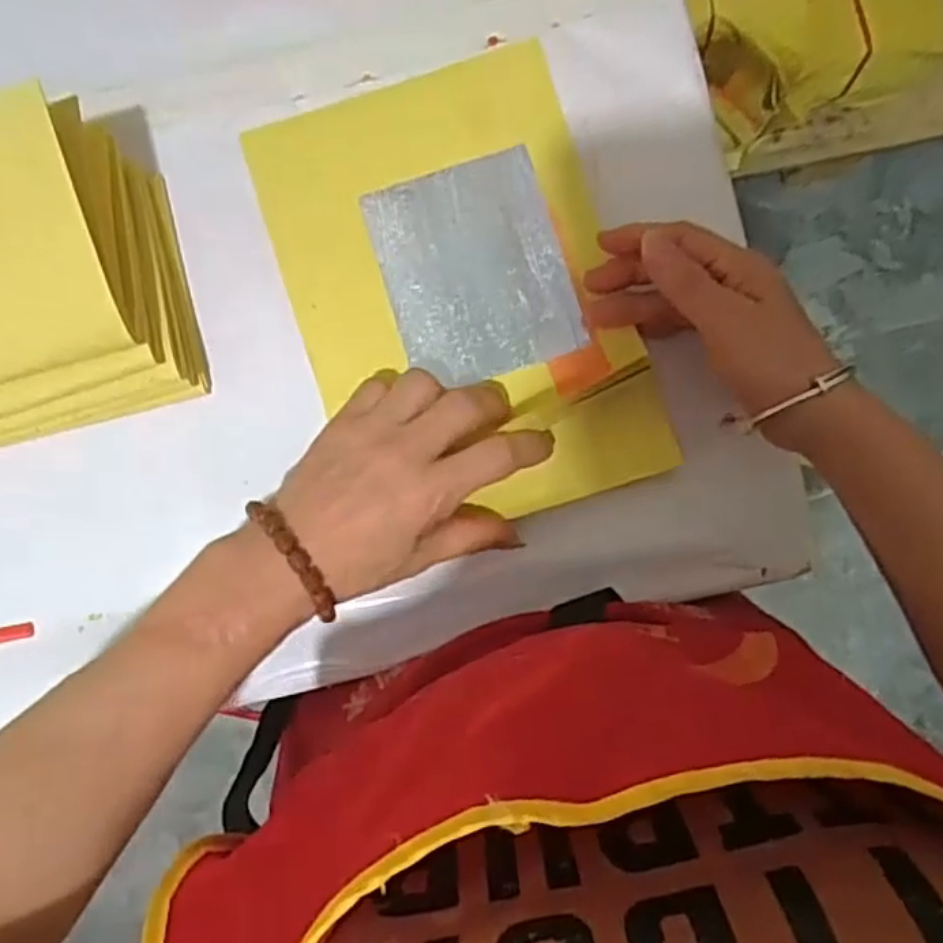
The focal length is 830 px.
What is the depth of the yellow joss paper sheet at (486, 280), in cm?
40.9
